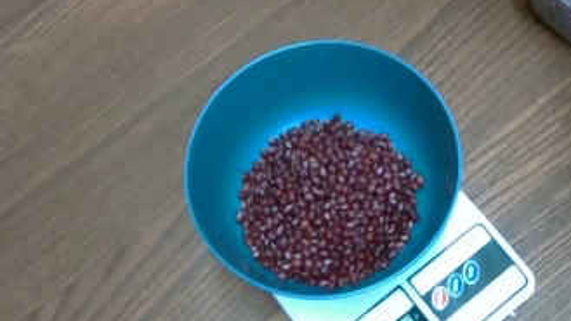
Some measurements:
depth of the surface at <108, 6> Approximately 550 mm
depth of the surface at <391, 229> Approximately 366 mm
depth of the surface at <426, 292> Approximately 377 mm
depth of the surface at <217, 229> Approximately 360 mm
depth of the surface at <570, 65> Approximately 450 mm
